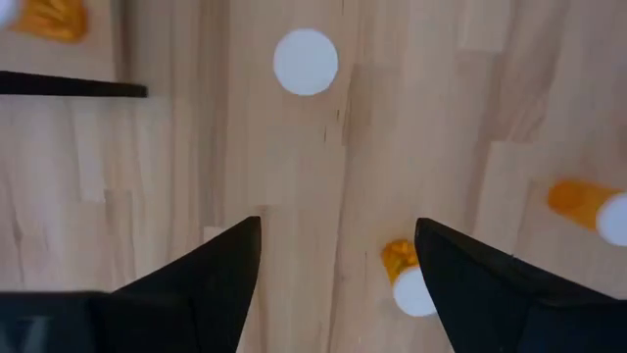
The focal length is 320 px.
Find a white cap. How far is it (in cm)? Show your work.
Position in the image: (306, 53)
Edge pixels: (291, 32), (320, 91)
Size in pixels = √((320 - 291)² + (91 - 32)²) = 66 px
Physical size ≈ 4.4 cm
Distance from the camera = focal length · physical size / size in pixels = 320 · 4.4 / 66 = 21.3 cm
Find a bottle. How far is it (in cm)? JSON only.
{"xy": [49, 19], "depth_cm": 21.3}
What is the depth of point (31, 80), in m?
0.244
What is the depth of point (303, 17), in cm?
27.5
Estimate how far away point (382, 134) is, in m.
0.299
